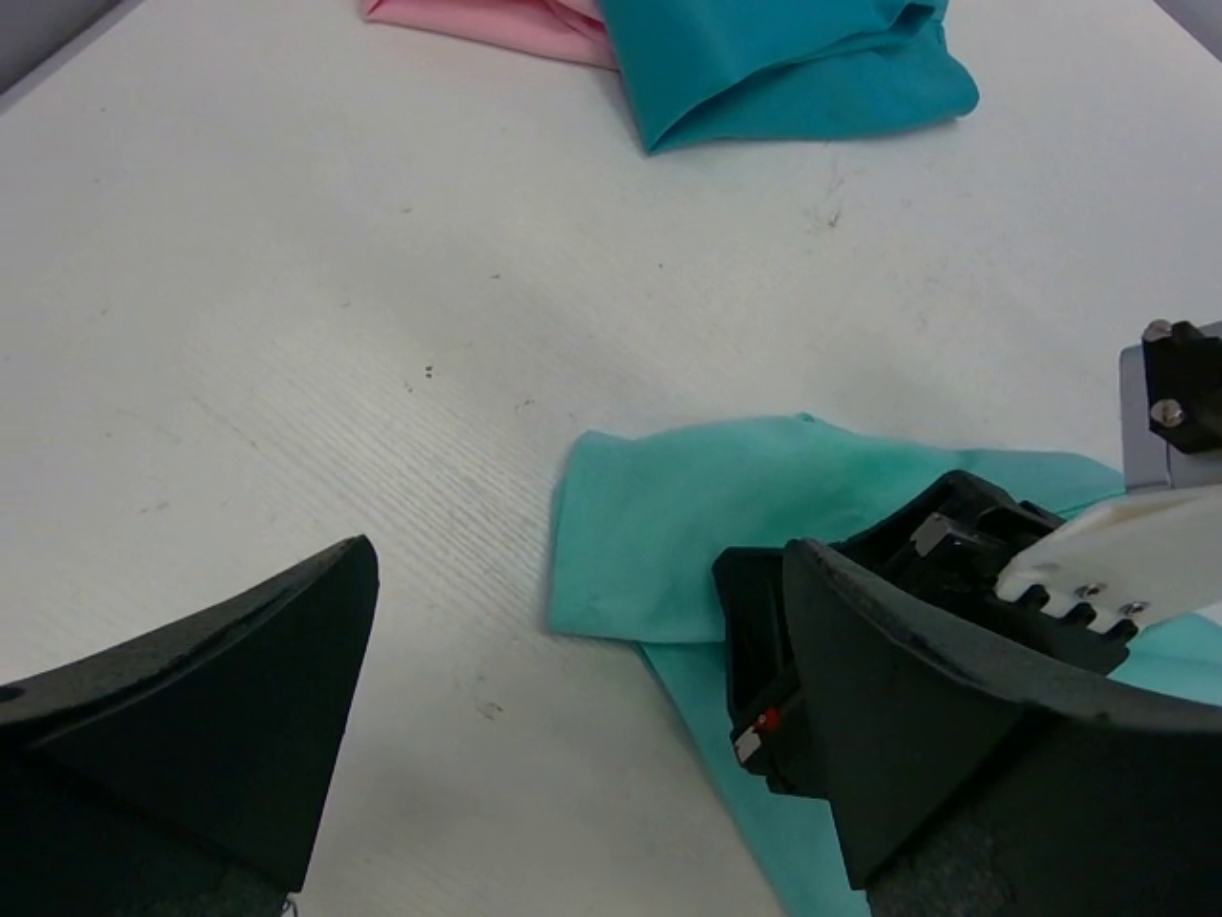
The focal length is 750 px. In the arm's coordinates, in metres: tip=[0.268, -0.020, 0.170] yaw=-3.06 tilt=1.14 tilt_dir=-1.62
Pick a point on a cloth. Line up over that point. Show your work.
Cloth: pixel (652, 507)
Going straight down, the gripper lands at: (490, 596)
Gap right in the image ≈ 0.059 m
Gap up in the image ≈ 0.035 m
Image right, in the arm's axes = (cos(yaw), sin(yaw)) = (cos(-3.06), sin(-3.06)) = (-0.997, -0.082)
Image up, in the arm's axes = (-sin(yaw), cos(yaw)) = (0.082, -0.997)
Move = gap right · image right + gap up · image up = 0.059 · (-0.997, -0.082) + 0.035 · (0.082, -0.997) = (-0.056, -0.040) m
Target = tip + move = (0.268, -0.020) + (-0.056, -0.040) = (0.212, -0.060) m
Length of the move = √((-0.056)² + (-0.040)²) = 0.069 m
Lined up already (within 0.02 m)? 0.069 ≥ 0.02, so no
